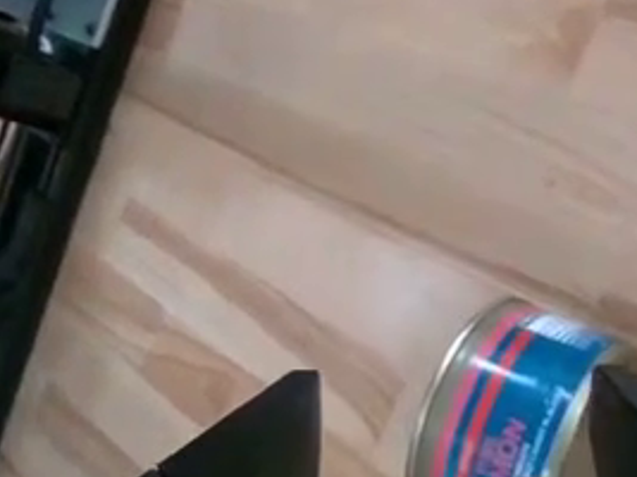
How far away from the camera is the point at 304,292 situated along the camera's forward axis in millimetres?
380

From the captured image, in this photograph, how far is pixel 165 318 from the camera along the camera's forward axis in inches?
17.63

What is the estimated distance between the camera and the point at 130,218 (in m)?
0.485

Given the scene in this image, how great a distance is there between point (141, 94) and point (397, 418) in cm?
27.2

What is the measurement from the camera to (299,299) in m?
0.381

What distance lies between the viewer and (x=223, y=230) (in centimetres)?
42.6

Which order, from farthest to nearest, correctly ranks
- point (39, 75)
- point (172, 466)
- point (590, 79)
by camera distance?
point (39, 75)
point (590, 79)
point (172, 466)

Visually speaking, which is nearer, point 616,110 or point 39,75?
point 616,110

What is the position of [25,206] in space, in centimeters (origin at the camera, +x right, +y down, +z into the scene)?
(-18.6, -2.0, 52.2)

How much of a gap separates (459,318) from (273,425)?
24.3cm

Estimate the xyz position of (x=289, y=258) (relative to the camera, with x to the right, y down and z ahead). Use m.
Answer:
(-0.013, 0.010, 0.389)

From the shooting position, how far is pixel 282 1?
0.422 meters

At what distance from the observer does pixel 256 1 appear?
0.436m

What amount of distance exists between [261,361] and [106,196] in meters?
0.177

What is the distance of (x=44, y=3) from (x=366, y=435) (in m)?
0.327

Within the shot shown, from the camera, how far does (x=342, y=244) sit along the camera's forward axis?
1.206 feet

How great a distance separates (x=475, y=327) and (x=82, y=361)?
32.9cm

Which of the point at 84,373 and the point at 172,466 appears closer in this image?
the point at 172,466

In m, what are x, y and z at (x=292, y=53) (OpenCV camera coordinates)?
(-0.012, -0.095, 0.410)

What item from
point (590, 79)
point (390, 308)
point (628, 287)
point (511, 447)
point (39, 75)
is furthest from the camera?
point (39, 75)

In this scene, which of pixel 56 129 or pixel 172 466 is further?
pixel 56 129

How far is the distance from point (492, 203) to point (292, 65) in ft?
0.477

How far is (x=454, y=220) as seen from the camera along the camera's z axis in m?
0.328
